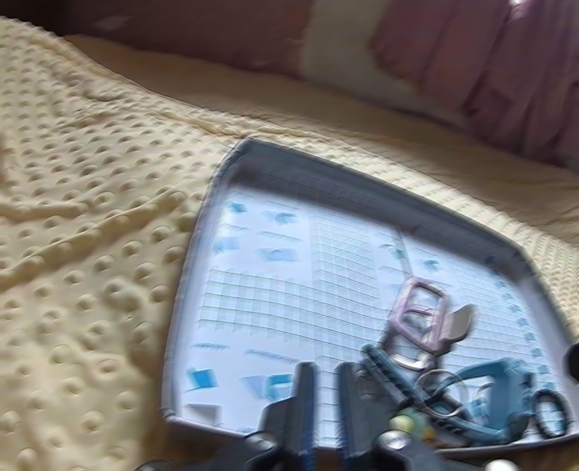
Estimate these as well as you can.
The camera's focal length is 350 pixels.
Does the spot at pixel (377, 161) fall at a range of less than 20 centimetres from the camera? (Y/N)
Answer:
N
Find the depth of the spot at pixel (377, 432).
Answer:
7.8 centimetres
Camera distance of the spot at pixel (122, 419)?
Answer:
13.5 centimetres
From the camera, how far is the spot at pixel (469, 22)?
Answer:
80.3 centimetres
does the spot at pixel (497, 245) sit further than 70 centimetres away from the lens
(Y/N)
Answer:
N
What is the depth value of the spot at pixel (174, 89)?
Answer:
74.3 centimetres
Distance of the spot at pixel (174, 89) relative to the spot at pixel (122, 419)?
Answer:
77.1 centimetres
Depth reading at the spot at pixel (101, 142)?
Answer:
28.0 centimetres
